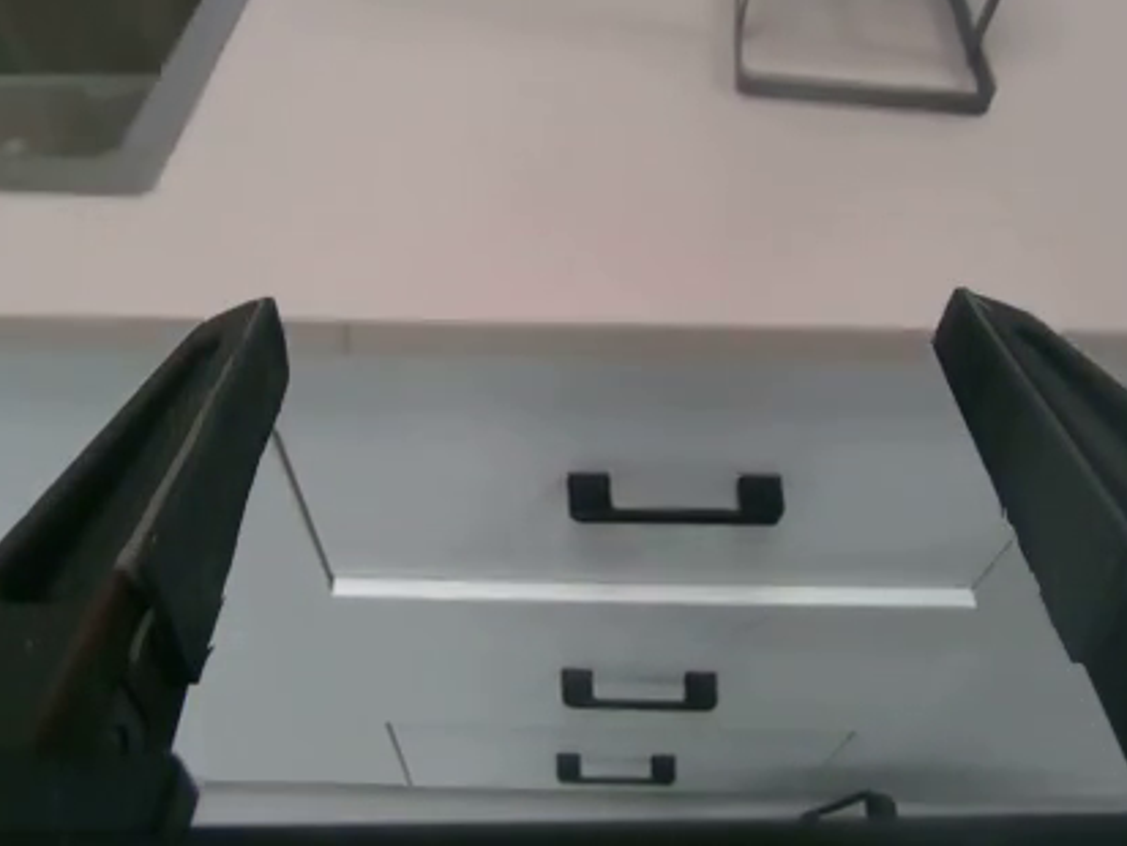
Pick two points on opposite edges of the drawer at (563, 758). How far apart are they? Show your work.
True size ≈ 38.1 cm
Edge pixels: (404, 755), (835, 764)
Apparent size = sqrt((835 - 404)^2 + (764 - 755)^2) = 431 px
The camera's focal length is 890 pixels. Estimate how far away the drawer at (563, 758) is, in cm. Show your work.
Distance from the camera = focal length * true size / apparent size = 890 * 38.1 / 431 = 78.7 cm
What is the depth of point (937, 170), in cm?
38.3
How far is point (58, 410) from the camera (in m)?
0.376
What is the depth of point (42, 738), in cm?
6.6
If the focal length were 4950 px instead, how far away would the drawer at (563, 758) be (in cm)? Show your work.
Distance from the camera = focal length * true size / apparent size = 4950 * 38.1 / 431 = 437.6 cm
